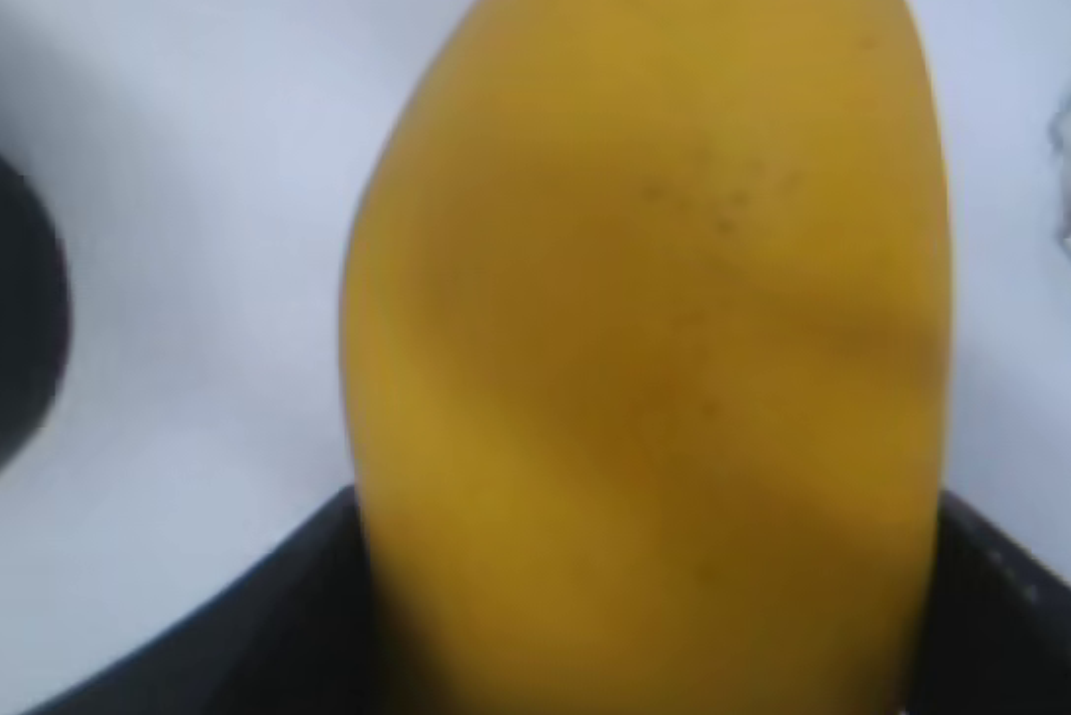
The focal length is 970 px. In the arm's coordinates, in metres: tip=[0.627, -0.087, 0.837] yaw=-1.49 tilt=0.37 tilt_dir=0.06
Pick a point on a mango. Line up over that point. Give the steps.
Mango: pixel (646, 298)
Where the gripper would land: (640, 552)
Error right in the image: about 0.000 m
Error up in the image: about 0.032 m
Image right, in the arm's axes = (cos(yaw), sin(yaw)) = (cos(-1.49), sin(-1.49)) = (0.081, -0.997)
Image up, in the arm's axes = (-sin(yaw), cos(yaw)) = (0.997, 0.081)
Move = error right * image right + error up * image up = 0.000 * (0.081, -0.997) + 0.032 * (0.997, 0.081) = (0.032, 0.003) m
Goal = tip + move = (0.627, -0.087) + (0.032, 0.003) = (0.659, -0.084) m
Length of the move = sqrt(0.032^2 + 0.003^2) = 0.032 m
Lined up already (within 0.02 m)? 0.032 >= 0.02, so no
